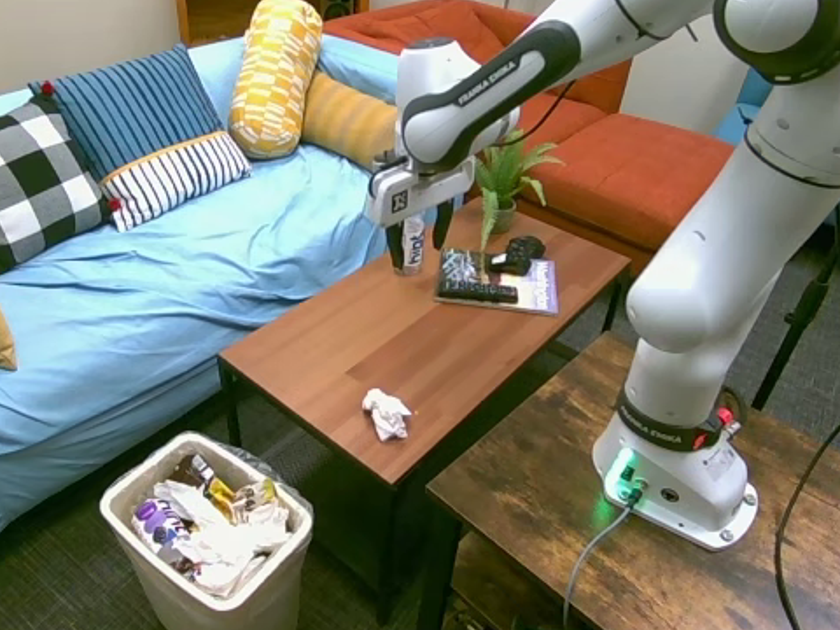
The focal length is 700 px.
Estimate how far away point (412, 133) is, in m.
0.868
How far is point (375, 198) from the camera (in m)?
1.012
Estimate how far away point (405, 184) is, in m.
1.018
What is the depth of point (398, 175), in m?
1.004
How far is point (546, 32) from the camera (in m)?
0.736
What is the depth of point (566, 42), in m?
0.730
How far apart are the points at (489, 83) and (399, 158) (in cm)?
24.3
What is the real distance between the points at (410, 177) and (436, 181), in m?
0.062
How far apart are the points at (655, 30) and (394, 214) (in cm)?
43.0
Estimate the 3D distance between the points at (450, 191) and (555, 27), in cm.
38.9
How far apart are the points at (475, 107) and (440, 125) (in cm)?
5.0
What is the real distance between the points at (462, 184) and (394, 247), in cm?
14.8
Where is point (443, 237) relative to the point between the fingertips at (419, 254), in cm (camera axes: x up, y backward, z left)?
2.9, -0.2, -4.0
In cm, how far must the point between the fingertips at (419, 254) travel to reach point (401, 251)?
6.2
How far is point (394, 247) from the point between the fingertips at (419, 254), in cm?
6.4
